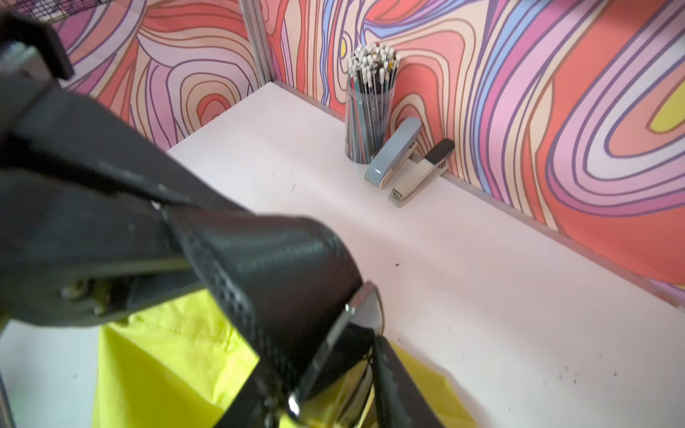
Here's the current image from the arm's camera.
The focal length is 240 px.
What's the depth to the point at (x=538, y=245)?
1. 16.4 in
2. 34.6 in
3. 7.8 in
1.
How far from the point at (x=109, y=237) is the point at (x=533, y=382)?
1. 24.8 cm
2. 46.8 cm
2.
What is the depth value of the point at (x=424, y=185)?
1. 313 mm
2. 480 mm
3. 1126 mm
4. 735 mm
2.
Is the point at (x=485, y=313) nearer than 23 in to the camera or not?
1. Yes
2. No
1.
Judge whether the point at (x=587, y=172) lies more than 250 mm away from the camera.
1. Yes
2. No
1.
